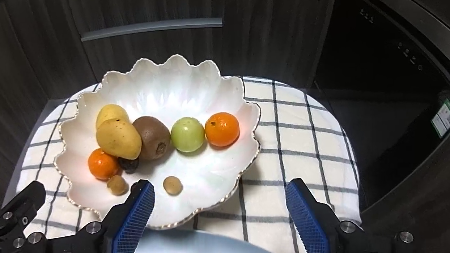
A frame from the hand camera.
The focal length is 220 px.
Query: Would the kiwi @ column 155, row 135 survive a crop that discards the left half of the image?
Result: no
Query: The kiwi would linger in the frame longest under a pan in which direction, left or right?
Result: left
